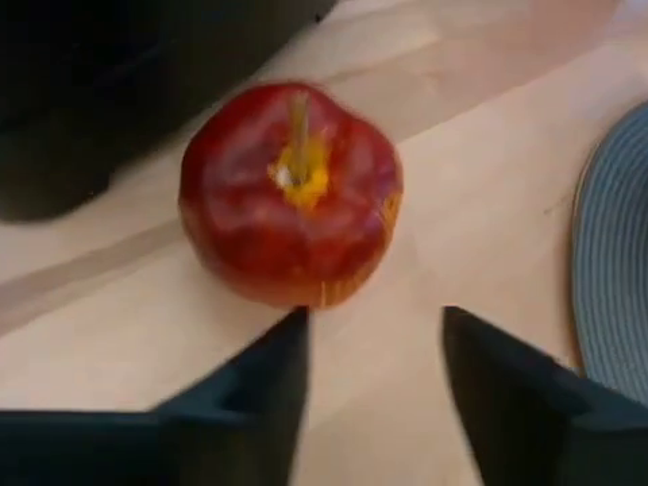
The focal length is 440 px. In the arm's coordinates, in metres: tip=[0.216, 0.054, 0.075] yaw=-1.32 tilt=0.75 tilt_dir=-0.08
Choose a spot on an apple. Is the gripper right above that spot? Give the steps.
Apple: pixel (290, 196)
Spot straight below the gripper: (302, 358)
Offset right in the image ≈ -0.023 m
Offset up in the image ≈ 0.032 m
Image right, in the arm's axes = (cos(yaw), sin(yaw)) = (cos(-1.32), sin(-1.32)) = (0.248, -0.969)
Image up, in the arm's axes = (-sin(yaw), cos(yaw)) = (0.969, 0.248)
Move = offset right · image right + offset up · image up = -0.023 · (0.248, -0.969) + 0.032 · (0.969, 0.248) = (0.025, 0.030) m
New position = tip + move = (0.216, 0.054) + (0.025, 0.030) = (0.241, 0.084) m
Length of the move = √(0.025² + 0.030²) = 0.039 m
Lined up (within 0.02 m)? 0.039 ≥ 0.02, so no
